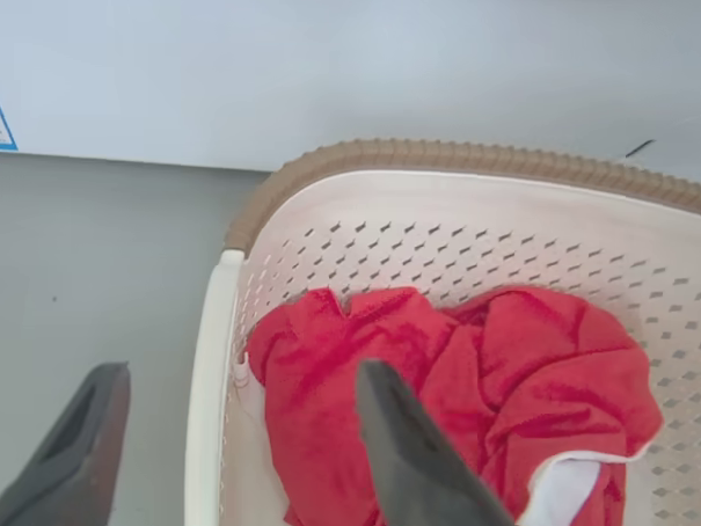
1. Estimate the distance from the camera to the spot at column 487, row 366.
Approx. 30.1 centimetres
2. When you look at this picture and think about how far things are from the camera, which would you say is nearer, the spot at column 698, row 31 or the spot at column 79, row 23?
The spot at column 79, row 23
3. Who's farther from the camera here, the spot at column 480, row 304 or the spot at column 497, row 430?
The spot at column 480, row 304
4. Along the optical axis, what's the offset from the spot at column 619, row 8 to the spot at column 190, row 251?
Approx. 6.9 centimetres
